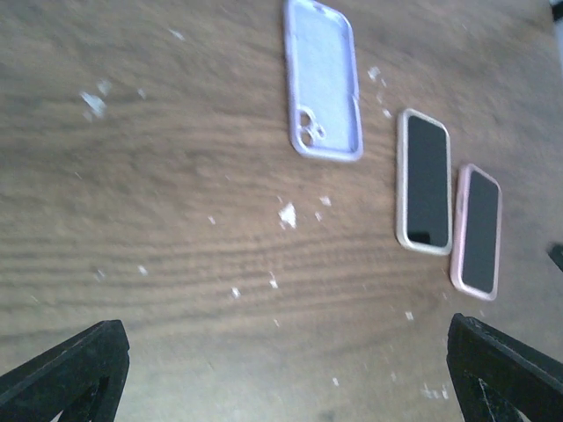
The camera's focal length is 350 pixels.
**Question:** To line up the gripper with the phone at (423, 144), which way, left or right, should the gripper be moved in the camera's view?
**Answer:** Right

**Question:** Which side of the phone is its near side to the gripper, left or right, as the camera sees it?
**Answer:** Left

